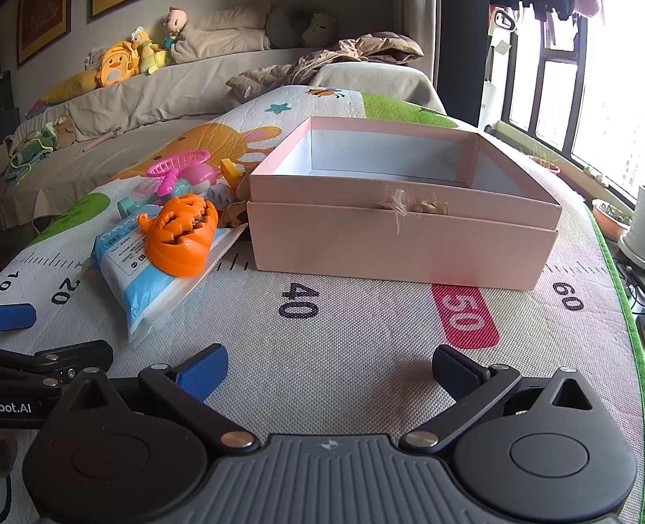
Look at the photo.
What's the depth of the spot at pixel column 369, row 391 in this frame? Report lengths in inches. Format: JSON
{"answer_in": 5.5}
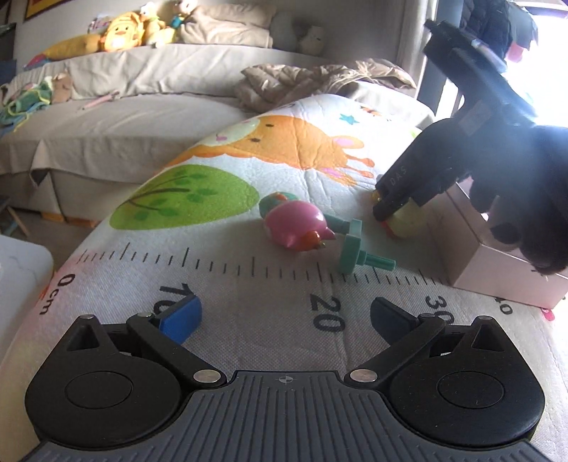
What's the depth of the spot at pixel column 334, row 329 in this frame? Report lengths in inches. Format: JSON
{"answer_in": 6.4}
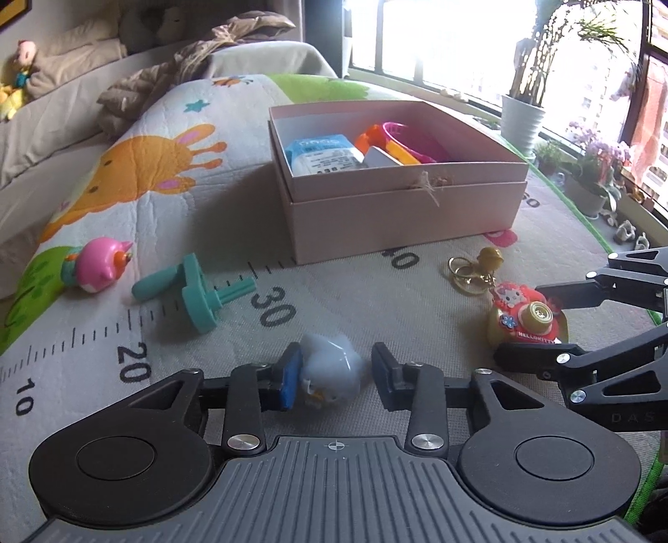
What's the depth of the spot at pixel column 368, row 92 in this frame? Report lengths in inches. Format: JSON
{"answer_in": 19.1}
